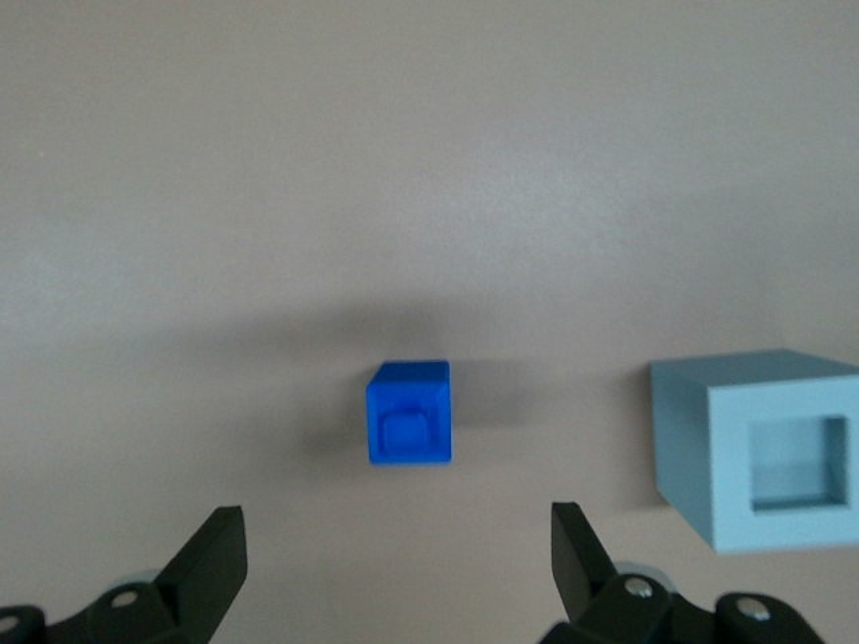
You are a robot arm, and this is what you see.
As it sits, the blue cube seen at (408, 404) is 8.2 centimetres tall.
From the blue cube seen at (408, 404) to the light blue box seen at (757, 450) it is 18.6 centimetres.
